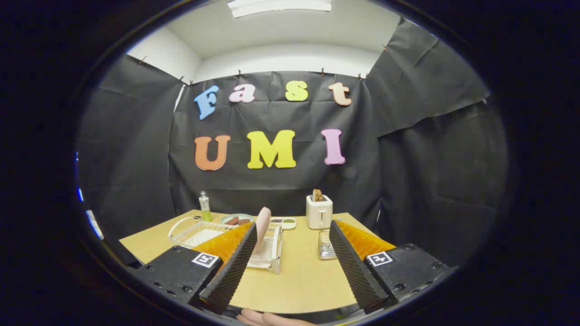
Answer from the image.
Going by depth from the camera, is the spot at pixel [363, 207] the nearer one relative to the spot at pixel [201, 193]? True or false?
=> false
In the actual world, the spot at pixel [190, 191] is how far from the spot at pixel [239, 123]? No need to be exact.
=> about 0.72 m
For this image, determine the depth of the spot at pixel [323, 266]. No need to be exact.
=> about 0.36 m
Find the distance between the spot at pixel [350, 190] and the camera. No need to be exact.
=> about 1.05 m
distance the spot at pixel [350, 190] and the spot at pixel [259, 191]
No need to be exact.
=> about 0.68 m
